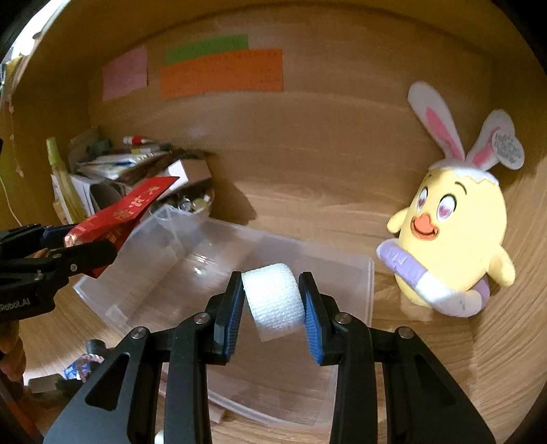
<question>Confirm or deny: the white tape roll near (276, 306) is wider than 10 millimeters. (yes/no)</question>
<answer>Yes</answer>
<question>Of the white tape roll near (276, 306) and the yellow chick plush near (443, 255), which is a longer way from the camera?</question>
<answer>That would be the yellow chick plush.</answer>
